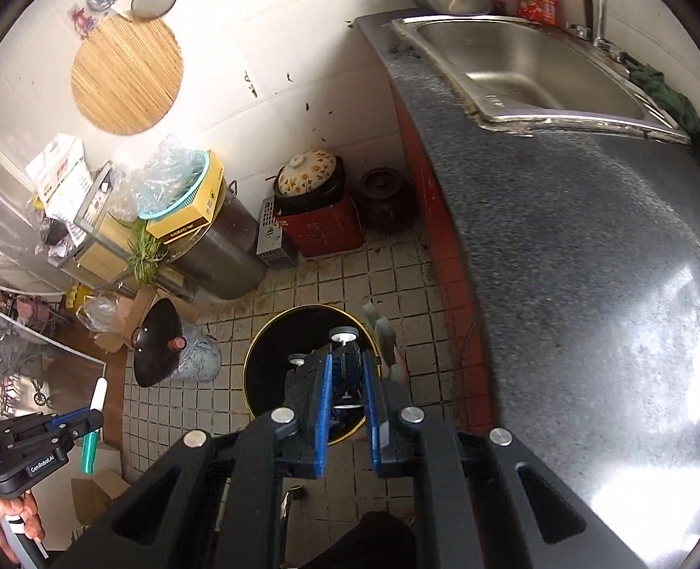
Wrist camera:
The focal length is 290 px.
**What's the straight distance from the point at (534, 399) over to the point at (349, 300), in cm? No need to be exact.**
92 centimetres

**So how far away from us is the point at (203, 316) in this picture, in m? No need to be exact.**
1.22 metres

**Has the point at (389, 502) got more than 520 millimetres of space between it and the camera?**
yes

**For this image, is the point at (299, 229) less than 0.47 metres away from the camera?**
no

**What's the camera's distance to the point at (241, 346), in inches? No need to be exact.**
43 inches

